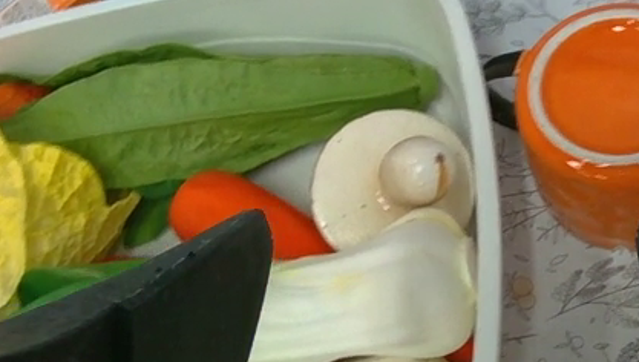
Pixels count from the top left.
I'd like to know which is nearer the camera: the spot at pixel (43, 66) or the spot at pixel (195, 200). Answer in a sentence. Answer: Of the spot at pixel (43, 66) and the spot at pixel (195, 200), the one in front from the camera's view is the spot at pixel (195, 200).
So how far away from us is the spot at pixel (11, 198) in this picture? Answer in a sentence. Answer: The spot at pixel (11, 198) appears at a camera distance of 356 mm.
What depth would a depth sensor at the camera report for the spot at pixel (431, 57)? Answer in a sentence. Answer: The range from the camera to the spot at pixel (431, 57) is 349 mm.
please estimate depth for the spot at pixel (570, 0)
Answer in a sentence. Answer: The depth of the spot at pixel (570, 0) is 355 mm.
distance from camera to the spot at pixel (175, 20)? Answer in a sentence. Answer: The camera's distance to the spot at pixel (175, 20) comes out to 379 mm.
